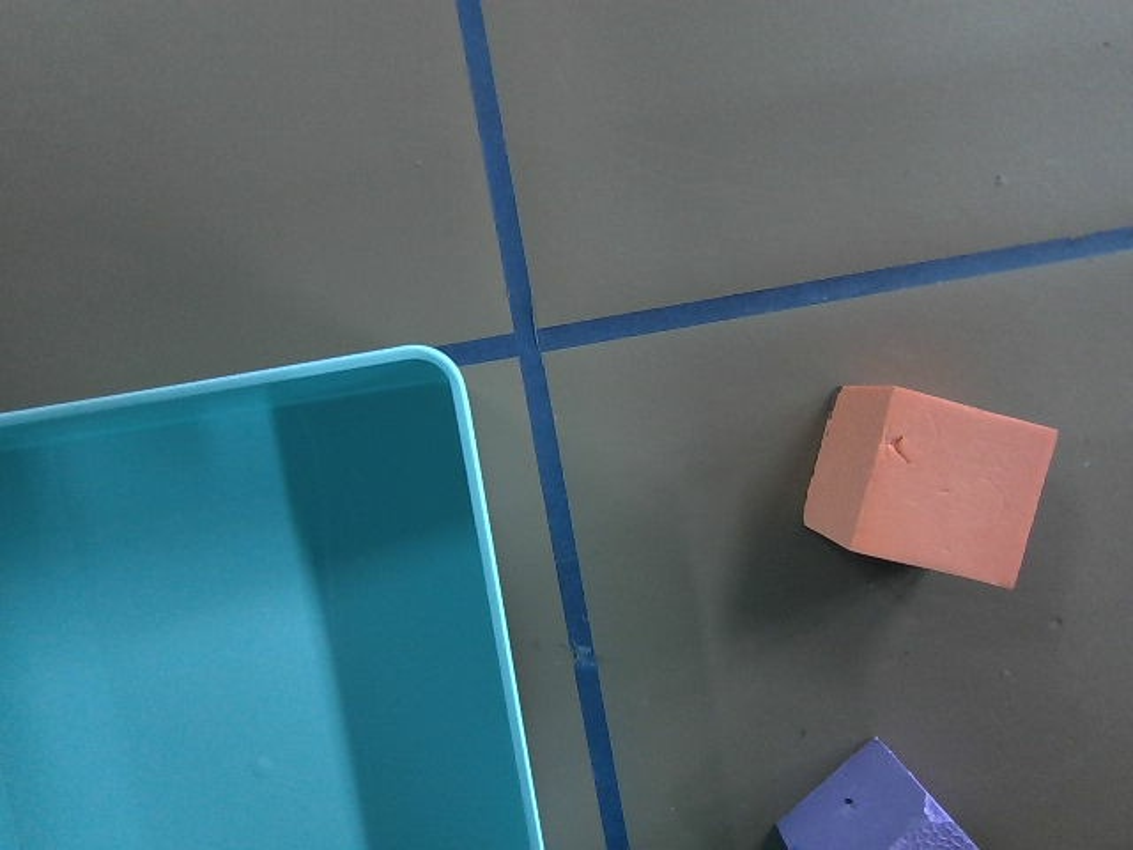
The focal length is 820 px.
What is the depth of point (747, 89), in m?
0.338
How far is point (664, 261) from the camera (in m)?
0.342
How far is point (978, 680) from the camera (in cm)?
36.1
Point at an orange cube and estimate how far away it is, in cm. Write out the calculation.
Location: (926, 479)
Opposite edges: (906, 561), (949, 400)
Apparent span = √((949 − 906)² + (561 − 400)²) = 167 px
Actual span ≈ 5.9 cm
Depth = focal length × actual span / apparent span = 820 × 5.9 / 167 = 29.0 cm
